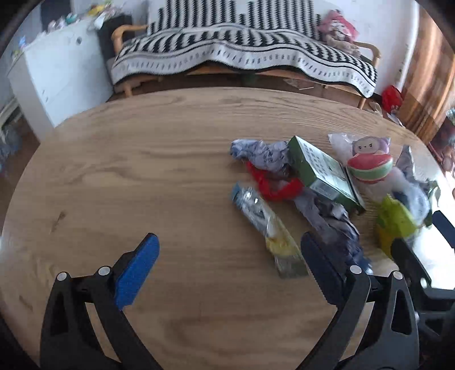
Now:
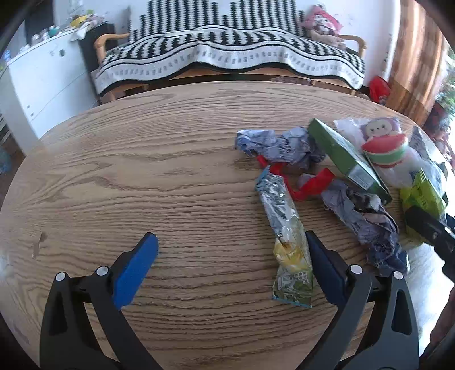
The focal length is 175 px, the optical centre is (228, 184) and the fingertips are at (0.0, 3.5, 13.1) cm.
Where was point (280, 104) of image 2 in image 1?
[279, 114]
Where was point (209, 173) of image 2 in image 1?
[208, 172]
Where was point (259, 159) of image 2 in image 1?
[248, 165]
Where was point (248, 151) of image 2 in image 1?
[239, 158]
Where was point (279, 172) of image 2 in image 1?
[262, 178]
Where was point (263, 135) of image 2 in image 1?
[254, 144]
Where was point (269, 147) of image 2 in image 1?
[256, 156]
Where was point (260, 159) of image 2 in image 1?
[249, 166]
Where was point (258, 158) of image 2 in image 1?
[247, 164]
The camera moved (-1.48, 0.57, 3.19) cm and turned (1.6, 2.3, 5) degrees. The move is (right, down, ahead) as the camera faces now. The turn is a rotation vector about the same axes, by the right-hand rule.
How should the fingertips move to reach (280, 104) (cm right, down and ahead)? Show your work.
Same point in image 1: (279, 114)
Lens distortion: too large to triangulate
Estimated depth ≈ 22.8 cm
Right of the camera ≈ 7.6 cm
Down from the camera ≈ -11.8 cm
From the fingertips = (right, down, depth) − fingertips = (7.6, -11.8, 22.8) − (0.0, 3.5, 13.1) = (7.6, -15.3, 9.7) cm
Would closing now pinch that exact spot? no
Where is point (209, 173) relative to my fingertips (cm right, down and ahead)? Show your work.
Same point in image 1: (208, 172)
Lens distortion: small
With the camera's turn undone = (208, 172) rotated by (-1.6, -2.3, -5) degrees = (200, 179)
Parallax in x = 200 − 209 = -9 px, too small to triangulate
Estimated depth ≈ 15.2 cm
Right of the camera = (x − centre x) × depth / focal length = (209 − 228) × 15.2 / 175 = -1.7 cm
Down from the camera = (y − centre y) × depth / focal length = (173 − 184) × 15.2 / 175 = -1.0 cm
From the fingertips = (right, down, depth) − fingertips = (-1.7, -1.0, 15.2) − (0.0, 3.5, 13.1) = (-1.7, -4.5, 2.1) cm
Would closing now pinch that exact spot? no
